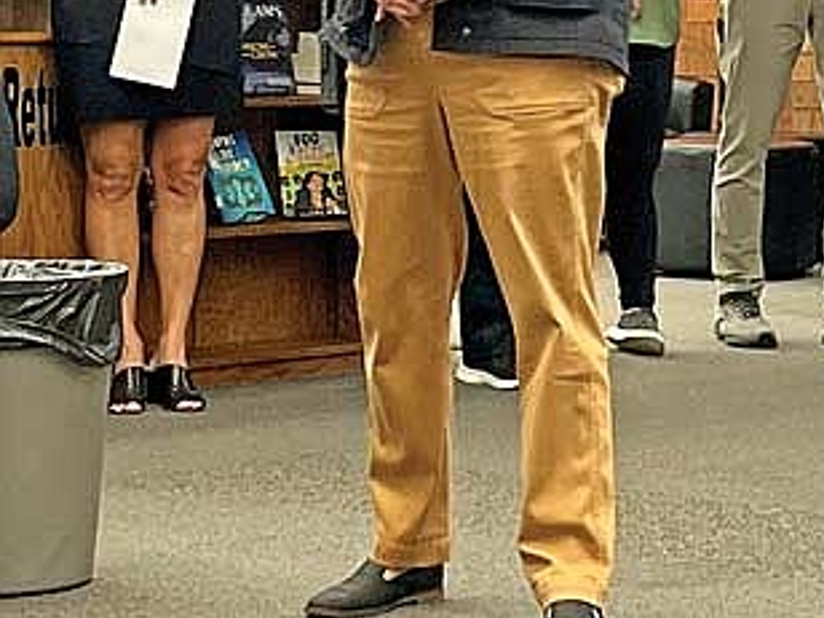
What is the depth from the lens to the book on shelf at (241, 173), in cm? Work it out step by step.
Edge pixels: (221, 134), (248, 225)
Actual size across the view ≈ 21.8 cm
Size in the image = √((248 − 221)² + (225 − 134)²) = 95 px
Focal length ≈ 3070 px
Distance from the camera = focal length × actual size ÷ size in the image = 3070 × 21.8 ÷ 95 = 704.5 cm
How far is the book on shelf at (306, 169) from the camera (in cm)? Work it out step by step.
Edge pixels: (310, 129), (310, 220)
Actual size across the view ≈ 21.5 cm
Size in the image = 220 − 129 = 91 px
Distance from the camera = focal length × actual size ÷ size in the image = 3070 × 21.5 ÷ 91 = 725.3 cm
